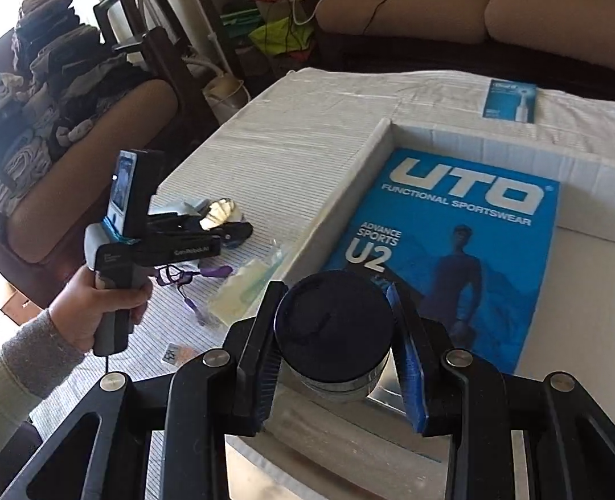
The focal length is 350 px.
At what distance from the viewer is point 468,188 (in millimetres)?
274

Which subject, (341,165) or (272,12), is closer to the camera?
(341,165)

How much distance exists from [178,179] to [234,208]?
26.6cm

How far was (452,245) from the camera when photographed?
251mm

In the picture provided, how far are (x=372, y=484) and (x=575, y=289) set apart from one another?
0.805ft

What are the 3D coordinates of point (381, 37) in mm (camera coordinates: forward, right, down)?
(951, 229, -667)

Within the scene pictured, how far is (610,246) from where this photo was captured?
10.22 inches

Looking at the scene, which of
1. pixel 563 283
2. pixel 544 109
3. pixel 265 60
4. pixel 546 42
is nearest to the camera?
pixel 563 283

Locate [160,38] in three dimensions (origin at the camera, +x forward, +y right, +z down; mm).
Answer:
(874, -468, -626)

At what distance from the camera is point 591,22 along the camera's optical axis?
534mm

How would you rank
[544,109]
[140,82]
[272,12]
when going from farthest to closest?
[272,12], [140,82], [544,109]

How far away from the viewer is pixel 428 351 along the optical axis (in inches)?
3.38

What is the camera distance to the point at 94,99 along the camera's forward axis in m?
0.888

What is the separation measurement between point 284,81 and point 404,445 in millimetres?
688

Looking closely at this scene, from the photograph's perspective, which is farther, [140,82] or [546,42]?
[140,82]

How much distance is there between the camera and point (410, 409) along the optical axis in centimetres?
8.0

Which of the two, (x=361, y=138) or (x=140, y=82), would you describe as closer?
(x=361, y=138)

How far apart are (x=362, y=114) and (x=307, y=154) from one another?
11.5cm

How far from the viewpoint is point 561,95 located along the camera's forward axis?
40.2 centimetres

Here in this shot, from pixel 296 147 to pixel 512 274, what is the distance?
0.388 m

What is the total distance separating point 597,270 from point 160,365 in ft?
1.556

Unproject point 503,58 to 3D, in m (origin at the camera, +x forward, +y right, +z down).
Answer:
(0.763, 0.542, -0.519)

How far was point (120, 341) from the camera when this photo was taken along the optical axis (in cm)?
31.2
